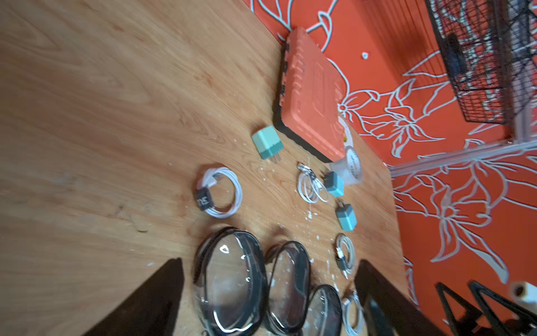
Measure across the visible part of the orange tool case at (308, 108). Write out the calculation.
Actual size ≈ 26.1 cm
Edges: (308, 35), (309, 151)
Size in pixels = √((309 − 308)² + (151 − 35)²) = 116 px
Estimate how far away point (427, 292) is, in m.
0.665
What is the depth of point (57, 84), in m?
0.174
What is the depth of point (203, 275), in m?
0.198
